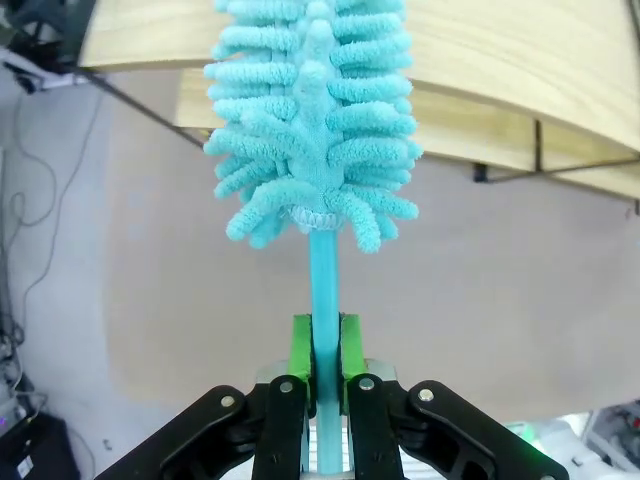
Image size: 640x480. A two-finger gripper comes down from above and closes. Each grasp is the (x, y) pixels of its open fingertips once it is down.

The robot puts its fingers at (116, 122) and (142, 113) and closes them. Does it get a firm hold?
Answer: No

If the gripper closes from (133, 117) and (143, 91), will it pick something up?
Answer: Yes

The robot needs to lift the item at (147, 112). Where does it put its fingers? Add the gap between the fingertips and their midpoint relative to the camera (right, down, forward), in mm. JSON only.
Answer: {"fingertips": [[129, 119], [145, 92]], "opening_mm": 46, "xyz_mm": [-263, -200, 446]}

